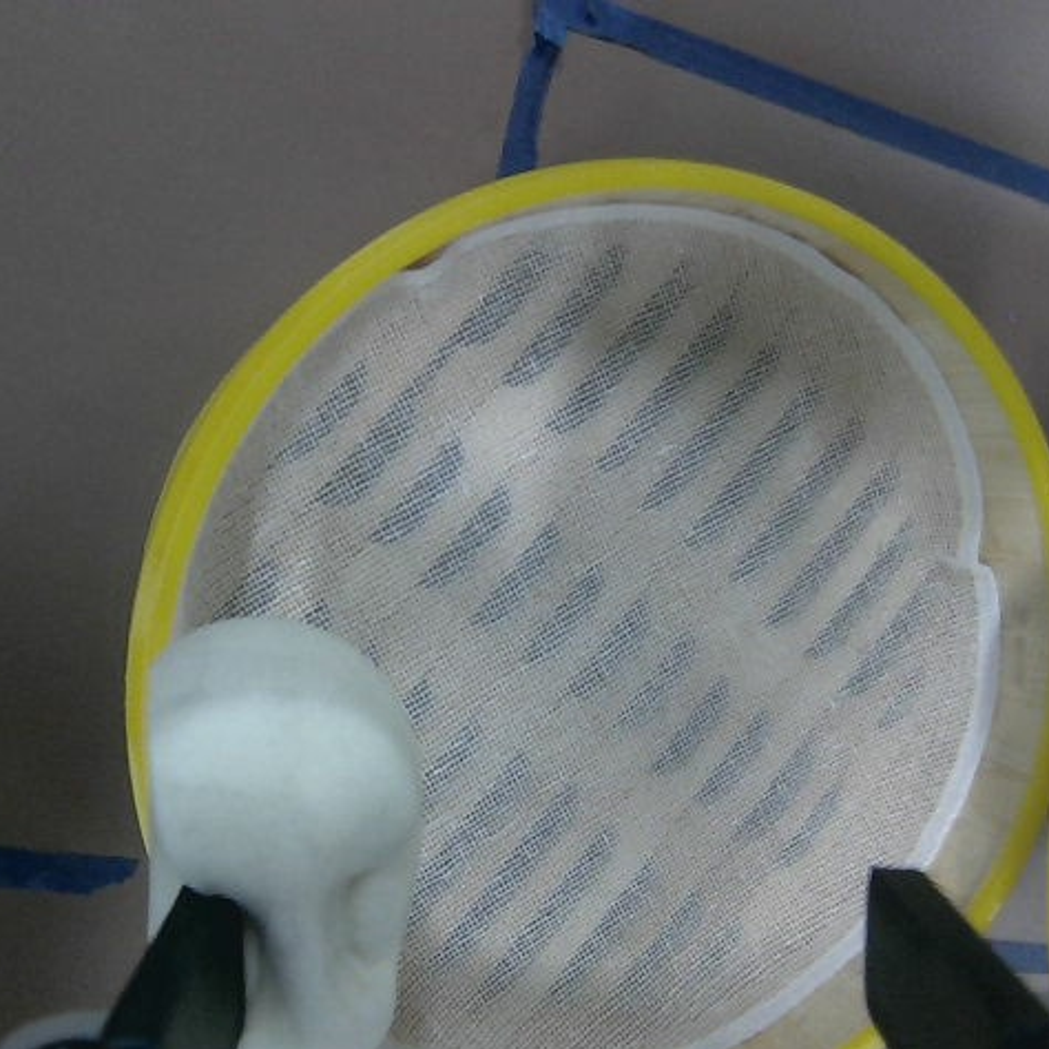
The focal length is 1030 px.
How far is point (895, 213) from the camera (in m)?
0.294
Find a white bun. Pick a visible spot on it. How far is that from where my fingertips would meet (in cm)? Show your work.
Where the fingertips would meet: at (545, 903), depth: about 16.0 cm
White bun: at (284, 817), depth: about 15.4 cm
Ahead = object depth - fingertip depth = 15.4 - 16.0 = -0.6 cm
Right of the fingertips: about -4.0 cm
Down from the fingertips: about -1.5 cm
Distance = sqrt(ahead^2 + right^2 + down^2) = sqrt((-0.6)^2 + (-4.0)^2 + (-1.5)^2) = 4.3 cm
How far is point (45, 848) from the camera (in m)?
0.248
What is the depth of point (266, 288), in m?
0.249
